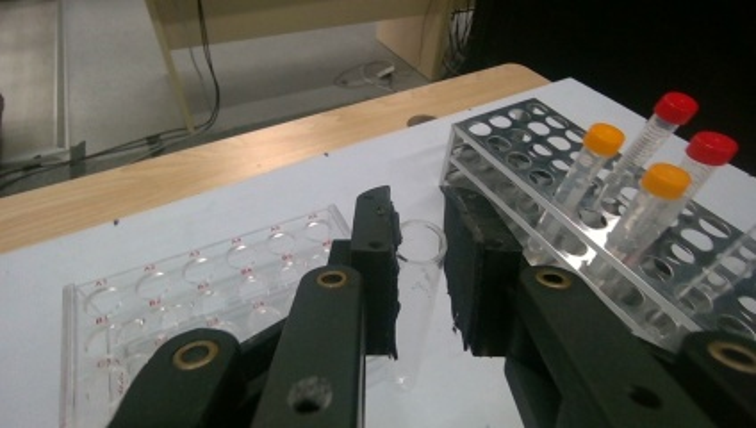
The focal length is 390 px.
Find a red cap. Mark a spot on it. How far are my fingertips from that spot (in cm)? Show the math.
Where the fingertips would meet: at (412, 221), depth ≈ 11.2 cm
Red cap: at (712, 147), depth ≈ 21.5 cm
Ahead = object depth - fingertip depth = 21.5 - 11.2 = 10.3 cm
Right of the fingertips ≈ 17.7 cm
Down from the fingertips ≈ -4.0 cm
Total distance = √(ahead² + right² + down²) = √(10.3² + 17.7² + (-4.0)²) = 20.9 cm
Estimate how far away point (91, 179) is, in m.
0.39
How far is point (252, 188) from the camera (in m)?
0.36
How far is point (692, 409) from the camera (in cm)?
4.5
